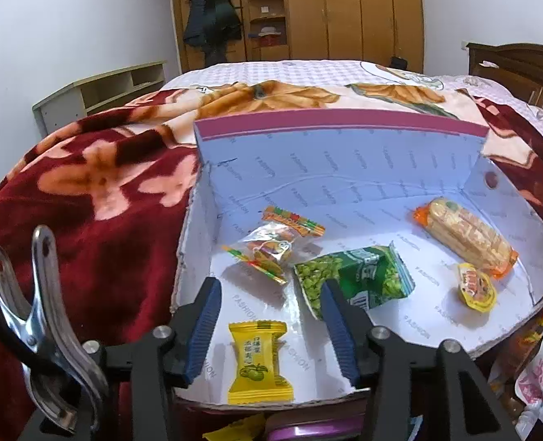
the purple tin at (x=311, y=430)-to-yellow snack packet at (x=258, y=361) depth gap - 0.037 meters.
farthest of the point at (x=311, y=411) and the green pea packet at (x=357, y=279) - The green pea packet at (x=357, y=279).
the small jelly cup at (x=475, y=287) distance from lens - 0.123 meters.
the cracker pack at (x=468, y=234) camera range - 0.155 meters.
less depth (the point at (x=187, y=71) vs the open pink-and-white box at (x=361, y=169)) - The open pink-and-white box at (x=361, y=169).
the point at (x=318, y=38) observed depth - 2.116 meters.
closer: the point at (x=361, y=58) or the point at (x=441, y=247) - The point at (x=441, y=247).
